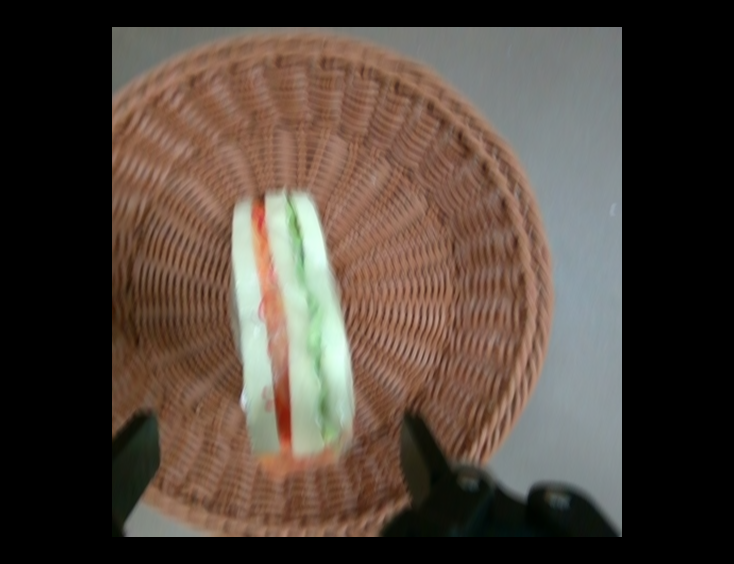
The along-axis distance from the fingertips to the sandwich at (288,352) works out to 1.0 inches.
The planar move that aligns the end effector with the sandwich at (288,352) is 0.0 inches right and 0.8 inches up.
